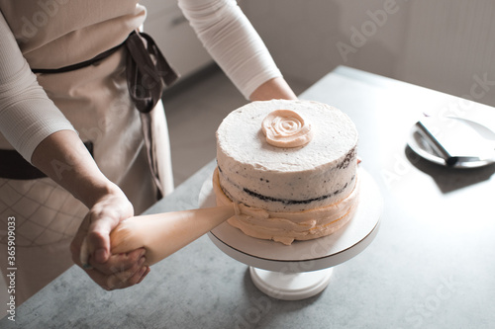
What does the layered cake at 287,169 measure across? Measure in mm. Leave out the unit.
236
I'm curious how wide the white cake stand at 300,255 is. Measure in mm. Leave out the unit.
243
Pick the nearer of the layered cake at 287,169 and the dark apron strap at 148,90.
layered cake
